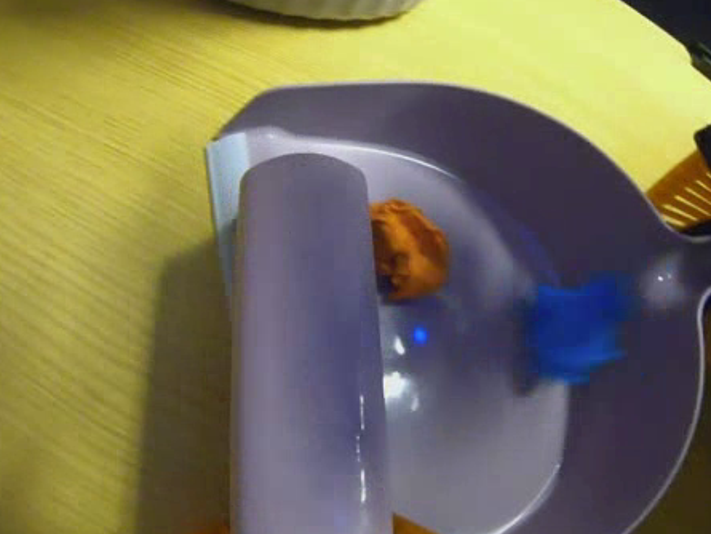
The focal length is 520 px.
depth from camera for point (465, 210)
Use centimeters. Around 21.0 centimeters.
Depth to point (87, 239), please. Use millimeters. Its depth is about 166 millimeters.
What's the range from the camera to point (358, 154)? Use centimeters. Maybe 20.2 centimeters.
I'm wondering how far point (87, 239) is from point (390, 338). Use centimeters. That's roughly 11.9 centimeters.
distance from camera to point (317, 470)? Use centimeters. I'd say 10.4 centimeters.
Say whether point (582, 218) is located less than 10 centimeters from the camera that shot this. no
